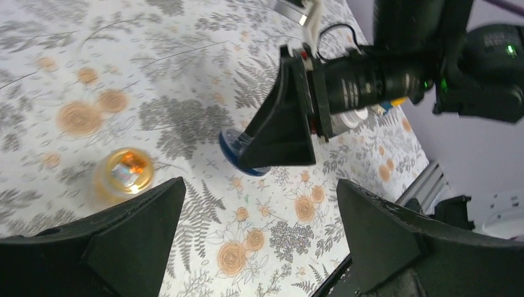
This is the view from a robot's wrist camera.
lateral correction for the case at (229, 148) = Left
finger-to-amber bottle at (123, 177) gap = 4.7 inches
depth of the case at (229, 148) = 11.3 inches
